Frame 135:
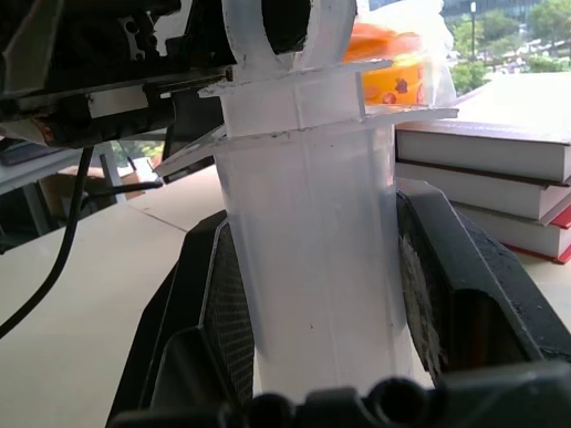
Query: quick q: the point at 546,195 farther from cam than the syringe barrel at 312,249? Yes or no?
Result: Yes
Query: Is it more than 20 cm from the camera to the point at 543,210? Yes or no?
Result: Yes
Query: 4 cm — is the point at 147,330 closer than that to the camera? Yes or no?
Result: No
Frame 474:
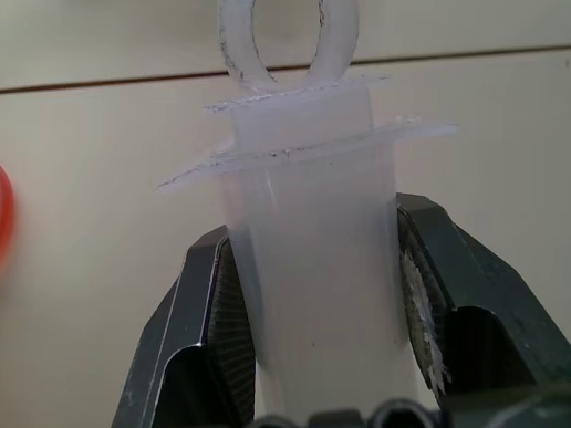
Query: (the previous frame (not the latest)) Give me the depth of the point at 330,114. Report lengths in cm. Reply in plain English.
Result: The depth is 7.5 cm.
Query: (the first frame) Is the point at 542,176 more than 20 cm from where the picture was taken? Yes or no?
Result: Yes
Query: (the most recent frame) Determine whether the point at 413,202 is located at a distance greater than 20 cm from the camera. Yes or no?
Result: No
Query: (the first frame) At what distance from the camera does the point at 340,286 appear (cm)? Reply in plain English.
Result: Close to 8.6 cm.
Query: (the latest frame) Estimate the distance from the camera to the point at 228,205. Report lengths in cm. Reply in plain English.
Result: The depth is 7.8 cm.
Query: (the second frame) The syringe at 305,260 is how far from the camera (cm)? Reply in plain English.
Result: Approximately 7.9 cm.
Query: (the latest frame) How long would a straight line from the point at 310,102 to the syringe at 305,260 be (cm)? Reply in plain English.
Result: Looks like 2.7 cm.
